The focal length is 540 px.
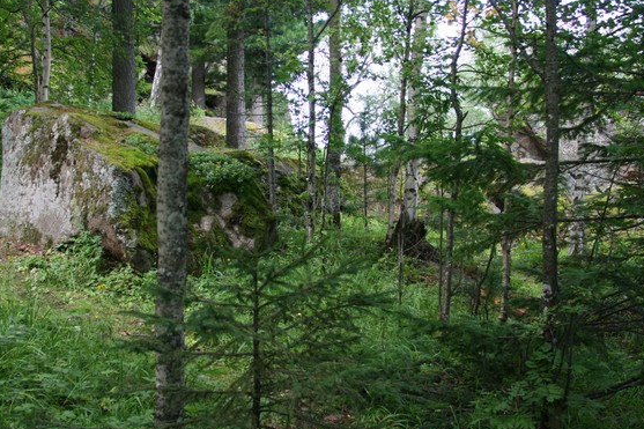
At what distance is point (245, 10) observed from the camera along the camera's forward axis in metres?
7.55

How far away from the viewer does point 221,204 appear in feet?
26.8

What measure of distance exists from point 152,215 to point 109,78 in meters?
8.59

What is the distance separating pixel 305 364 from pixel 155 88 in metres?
17.7

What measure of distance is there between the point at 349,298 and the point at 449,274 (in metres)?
3.87

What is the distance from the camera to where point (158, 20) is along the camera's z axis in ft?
52.2

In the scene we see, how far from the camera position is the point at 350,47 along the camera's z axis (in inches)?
306

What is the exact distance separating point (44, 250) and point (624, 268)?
6423 millimetres

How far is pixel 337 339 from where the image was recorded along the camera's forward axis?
9.05ft

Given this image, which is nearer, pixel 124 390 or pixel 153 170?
pixel 124 390

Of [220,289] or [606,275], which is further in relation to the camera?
[606,275]

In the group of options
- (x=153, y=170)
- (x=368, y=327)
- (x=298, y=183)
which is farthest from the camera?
(x=298, y=183)

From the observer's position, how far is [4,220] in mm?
7573

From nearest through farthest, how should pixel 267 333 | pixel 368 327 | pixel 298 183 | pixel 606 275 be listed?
pixel 267 333 → pixel 606 275 → pixel 368 327 → pixel 298 183

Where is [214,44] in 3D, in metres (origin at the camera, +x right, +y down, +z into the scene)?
(-1.91, -3.02, 9.30)

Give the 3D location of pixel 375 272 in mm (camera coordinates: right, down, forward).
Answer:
(818, 899, 8723)

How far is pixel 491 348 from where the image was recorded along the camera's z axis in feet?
13.5

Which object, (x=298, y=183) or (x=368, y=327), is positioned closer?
(x=368, y=327)

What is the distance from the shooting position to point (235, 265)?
8.26ft

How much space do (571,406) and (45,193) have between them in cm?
659

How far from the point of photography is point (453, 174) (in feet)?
14.7

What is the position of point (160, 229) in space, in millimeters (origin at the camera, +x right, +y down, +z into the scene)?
(-944, 87, 3087)

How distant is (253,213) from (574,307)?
17.9 ft
